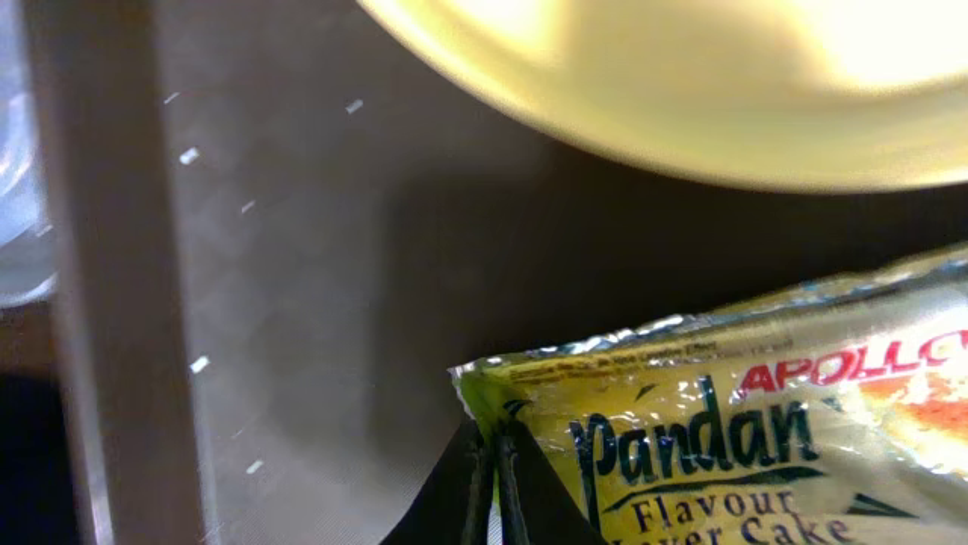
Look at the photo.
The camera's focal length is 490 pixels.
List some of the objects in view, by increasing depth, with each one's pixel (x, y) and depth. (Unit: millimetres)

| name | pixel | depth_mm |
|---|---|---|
| yellow plate | [809, 96] | 81 |
| green snack cake packet | [835, 409] | 84 |
| clear plastic cup | [26, 244] | 103 |

